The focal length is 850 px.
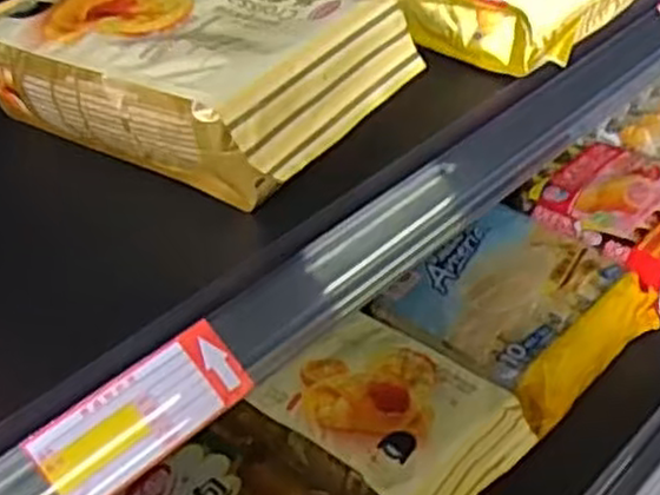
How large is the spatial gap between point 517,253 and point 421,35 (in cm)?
28.0

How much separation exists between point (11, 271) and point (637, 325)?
51.5cm

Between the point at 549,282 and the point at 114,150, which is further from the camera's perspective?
the point at 549,282

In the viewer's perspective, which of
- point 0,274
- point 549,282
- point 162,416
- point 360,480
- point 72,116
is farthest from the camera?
point 549,282

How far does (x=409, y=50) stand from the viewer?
19.07 inches

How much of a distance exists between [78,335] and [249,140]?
26.2 cm

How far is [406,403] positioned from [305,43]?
12.67 inches

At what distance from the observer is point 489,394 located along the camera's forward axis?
659 millimetres

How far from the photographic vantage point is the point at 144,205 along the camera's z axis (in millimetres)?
670

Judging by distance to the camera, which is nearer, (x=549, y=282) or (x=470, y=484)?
(x=470, y=484)

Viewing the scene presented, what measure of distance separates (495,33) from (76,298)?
1.114 ft

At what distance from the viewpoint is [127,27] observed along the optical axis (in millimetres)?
484

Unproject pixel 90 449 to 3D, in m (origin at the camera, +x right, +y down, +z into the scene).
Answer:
(-0.099, 0.084, 0.354)

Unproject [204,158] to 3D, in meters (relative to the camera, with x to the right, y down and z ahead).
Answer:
(-0.064, -0.045, 0.438)

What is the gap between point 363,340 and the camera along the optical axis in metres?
0.716

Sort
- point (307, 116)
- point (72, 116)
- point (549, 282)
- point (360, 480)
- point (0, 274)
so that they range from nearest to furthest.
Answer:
point (307, 116) → point (72, 116) → point (0, 274) → point (360, 480) → point (549, 282)

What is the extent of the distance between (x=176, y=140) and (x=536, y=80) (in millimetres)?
216

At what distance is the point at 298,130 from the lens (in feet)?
1.421

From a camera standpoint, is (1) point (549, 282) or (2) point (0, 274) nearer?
(2) point (0, 274)

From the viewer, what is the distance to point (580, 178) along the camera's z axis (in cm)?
85.6

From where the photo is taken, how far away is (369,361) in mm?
696

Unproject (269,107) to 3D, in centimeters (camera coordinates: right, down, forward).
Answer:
(-3.0, -6.9, 42.2)

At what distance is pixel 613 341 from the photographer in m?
0.728
